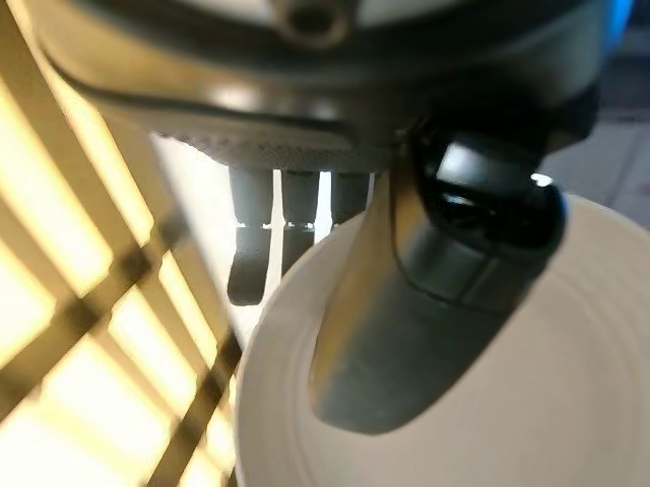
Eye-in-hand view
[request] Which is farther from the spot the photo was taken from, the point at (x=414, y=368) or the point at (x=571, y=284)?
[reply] point at (x=571, y=284)
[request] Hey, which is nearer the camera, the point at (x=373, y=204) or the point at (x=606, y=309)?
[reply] point at (x=373, y=204)
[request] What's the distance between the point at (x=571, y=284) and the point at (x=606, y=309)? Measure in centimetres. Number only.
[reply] 1.7
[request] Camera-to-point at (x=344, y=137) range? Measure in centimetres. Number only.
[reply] 6.0
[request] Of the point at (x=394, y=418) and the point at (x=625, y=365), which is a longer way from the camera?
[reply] point at (x=625, y=365)
